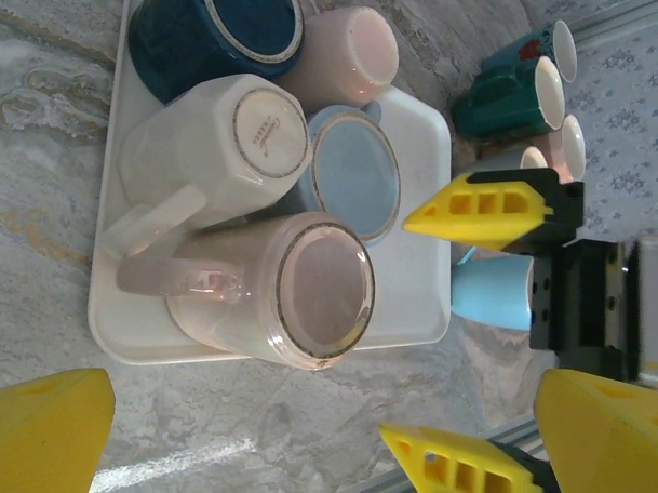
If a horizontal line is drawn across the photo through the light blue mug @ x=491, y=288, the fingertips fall below it.
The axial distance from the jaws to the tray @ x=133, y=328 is 14.6cm.
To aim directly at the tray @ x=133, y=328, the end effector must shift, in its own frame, down.
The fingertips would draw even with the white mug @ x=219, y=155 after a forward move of 12.8cm.
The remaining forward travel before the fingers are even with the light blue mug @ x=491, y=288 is 32.0cm.
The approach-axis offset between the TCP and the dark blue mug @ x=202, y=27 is 18.4cm.
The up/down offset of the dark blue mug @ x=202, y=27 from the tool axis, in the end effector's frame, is 7.4cm up.
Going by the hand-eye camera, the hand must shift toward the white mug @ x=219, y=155 up.
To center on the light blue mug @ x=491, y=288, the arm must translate right.
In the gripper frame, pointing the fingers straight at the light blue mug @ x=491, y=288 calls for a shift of 18.2cm right and 17.8cm down.
